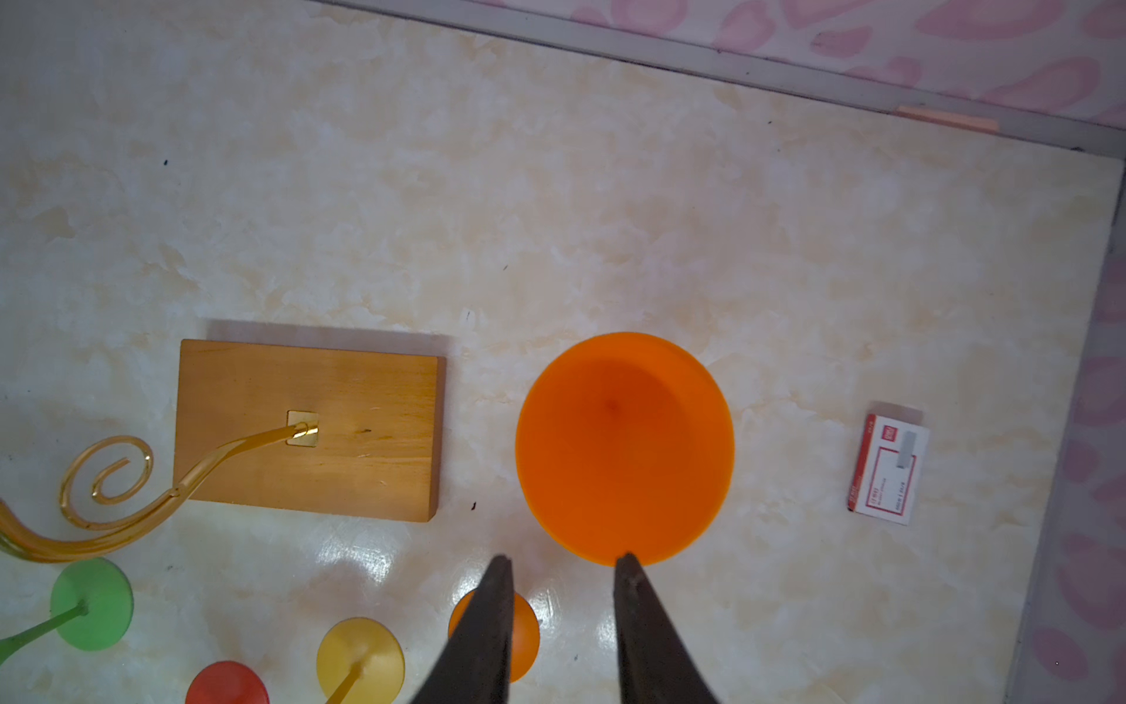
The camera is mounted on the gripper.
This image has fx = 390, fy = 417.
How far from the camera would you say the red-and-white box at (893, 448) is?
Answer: 29.2 centimetres.
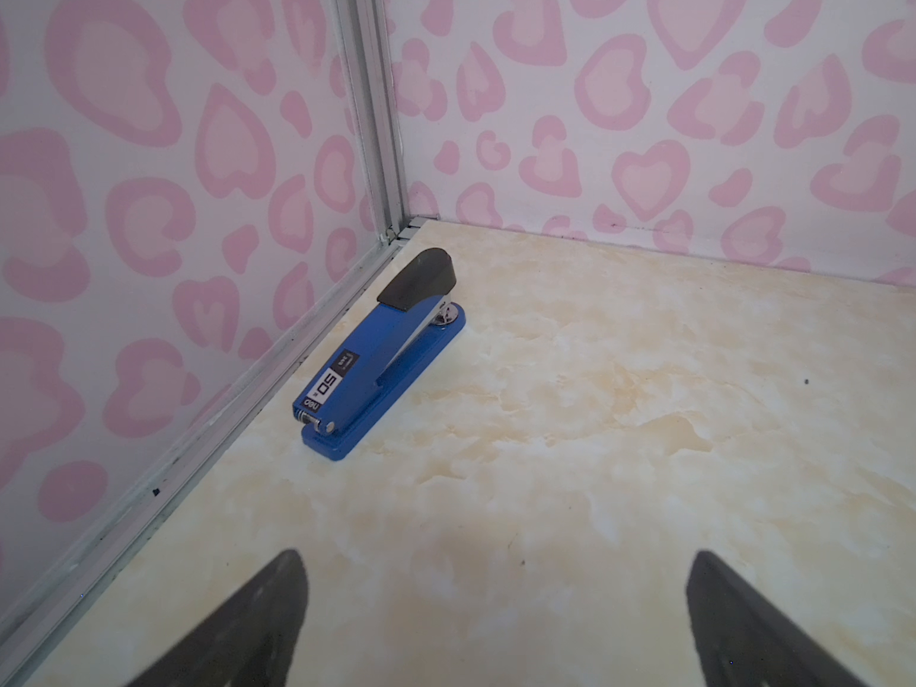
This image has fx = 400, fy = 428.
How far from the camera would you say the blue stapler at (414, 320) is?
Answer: 27.5 centimetres.
